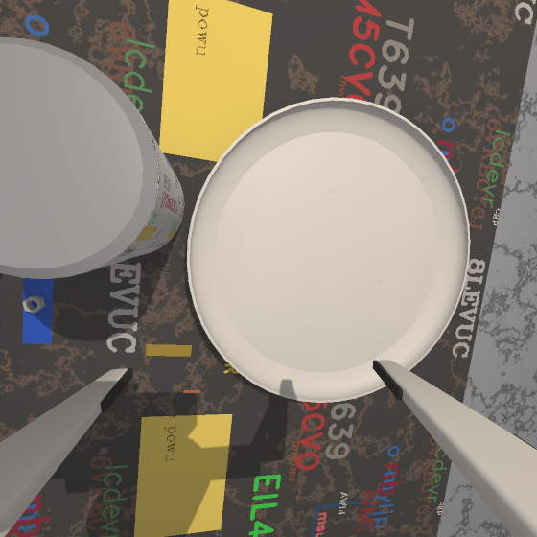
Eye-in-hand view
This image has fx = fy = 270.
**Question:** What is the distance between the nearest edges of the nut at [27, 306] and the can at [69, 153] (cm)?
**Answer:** 5

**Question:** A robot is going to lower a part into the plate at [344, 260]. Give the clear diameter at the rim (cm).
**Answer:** 23

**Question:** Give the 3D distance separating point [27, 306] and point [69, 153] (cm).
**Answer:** 15

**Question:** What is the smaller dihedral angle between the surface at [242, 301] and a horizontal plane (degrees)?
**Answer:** 0

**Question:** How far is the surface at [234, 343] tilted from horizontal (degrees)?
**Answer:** 27

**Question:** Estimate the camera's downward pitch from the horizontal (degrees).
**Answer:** 76

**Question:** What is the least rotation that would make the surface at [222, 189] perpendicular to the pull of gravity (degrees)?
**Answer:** 25

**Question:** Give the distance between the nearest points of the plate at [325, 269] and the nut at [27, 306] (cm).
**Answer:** 10

